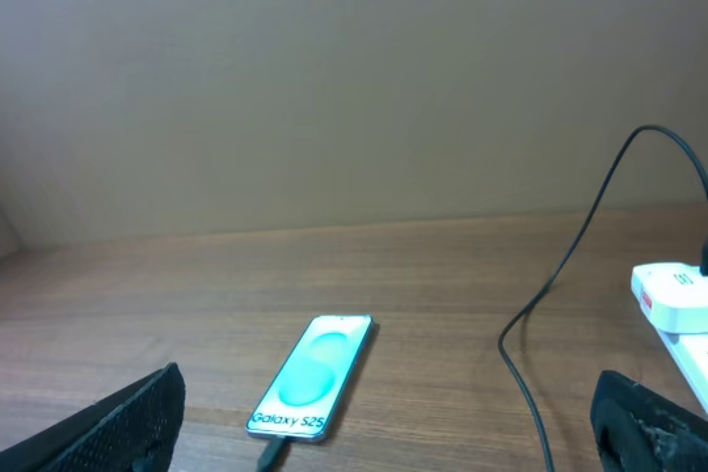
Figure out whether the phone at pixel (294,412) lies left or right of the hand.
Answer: left
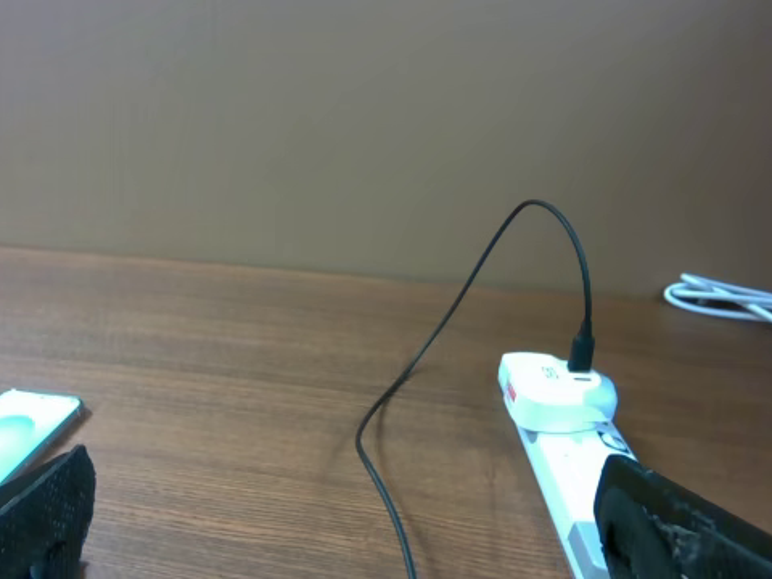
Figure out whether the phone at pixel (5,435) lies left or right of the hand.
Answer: left
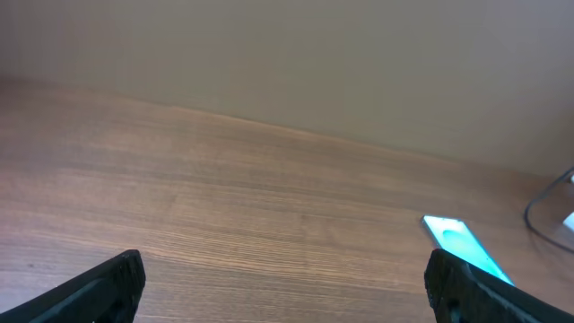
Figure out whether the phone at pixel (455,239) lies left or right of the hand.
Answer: right
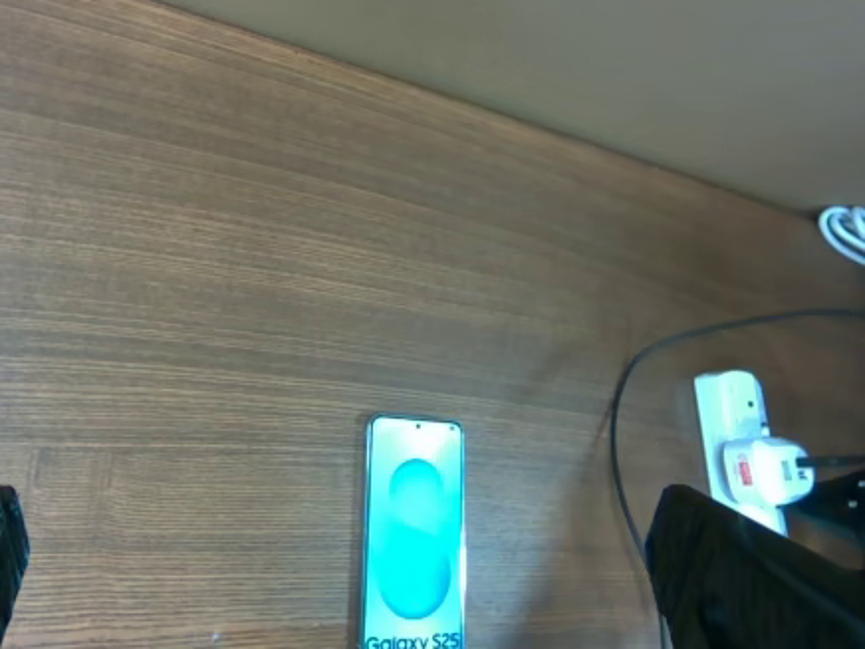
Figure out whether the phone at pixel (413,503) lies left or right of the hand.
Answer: right
